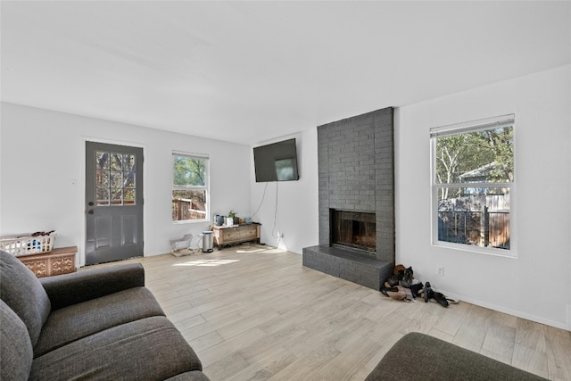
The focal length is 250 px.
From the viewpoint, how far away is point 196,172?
5.23m

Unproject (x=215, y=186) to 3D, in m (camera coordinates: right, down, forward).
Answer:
(-1.53, -0.08, 5.44)

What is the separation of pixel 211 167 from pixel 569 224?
206 inches

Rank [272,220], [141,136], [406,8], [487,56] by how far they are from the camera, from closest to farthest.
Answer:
1. [406,8]
2. [487,56]
3. [141,136]
4. [272,220]

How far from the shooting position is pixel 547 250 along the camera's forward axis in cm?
228

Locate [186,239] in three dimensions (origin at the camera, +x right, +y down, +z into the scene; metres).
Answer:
(-1.93, 0.95, 4.84)

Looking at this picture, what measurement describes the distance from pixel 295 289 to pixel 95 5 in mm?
3090

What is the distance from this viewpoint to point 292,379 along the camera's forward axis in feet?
5.28

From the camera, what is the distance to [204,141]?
17.2ft

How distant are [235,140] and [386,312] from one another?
4.33 meters

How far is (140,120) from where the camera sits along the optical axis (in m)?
4.04

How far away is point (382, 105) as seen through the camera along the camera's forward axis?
3.27 metres

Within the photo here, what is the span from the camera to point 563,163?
221cm

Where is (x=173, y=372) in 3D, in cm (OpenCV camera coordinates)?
(-48, 78, 106)

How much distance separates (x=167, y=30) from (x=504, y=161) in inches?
131

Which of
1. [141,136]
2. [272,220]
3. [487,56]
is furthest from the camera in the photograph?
[272,220]

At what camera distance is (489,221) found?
271cm

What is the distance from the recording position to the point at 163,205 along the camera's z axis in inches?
185

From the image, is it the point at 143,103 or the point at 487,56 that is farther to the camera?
the point at 143,103

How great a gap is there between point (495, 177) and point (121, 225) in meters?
5.32

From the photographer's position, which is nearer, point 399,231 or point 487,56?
point 487,56

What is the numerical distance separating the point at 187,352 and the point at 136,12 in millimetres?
2021

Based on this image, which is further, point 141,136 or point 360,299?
point 141,136
